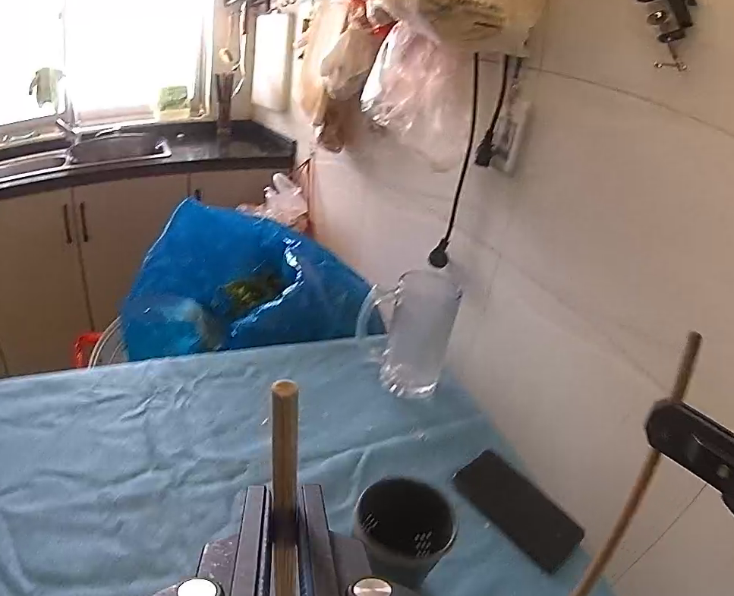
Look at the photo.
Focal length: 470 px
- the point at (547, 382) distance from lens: 64.3 cm
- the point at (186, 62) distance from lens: 169.8 cm
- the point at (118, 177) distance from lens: 123.8 cm
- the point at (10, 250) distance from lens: 114.6 cm
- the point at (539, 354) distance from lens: 65.8 cm
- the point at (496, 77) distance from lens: 65.5 cm
